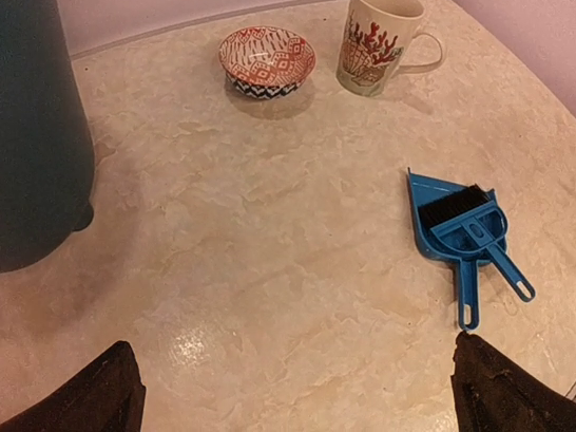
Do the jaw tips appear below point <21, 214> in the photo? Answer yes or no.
Yes
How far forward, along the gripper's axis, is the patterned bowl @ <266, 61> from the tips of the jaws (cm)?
44.2 centimetres
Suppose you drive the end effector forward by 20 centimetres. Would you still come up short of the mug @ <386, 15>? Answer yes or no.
Yes
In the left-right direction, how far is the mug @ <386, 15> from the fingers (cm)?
10.5 centimetres right
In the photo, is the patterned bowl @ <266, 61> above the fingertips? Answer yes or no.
Yes
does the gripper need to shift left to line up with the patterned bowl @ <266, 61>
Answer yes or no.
Yes
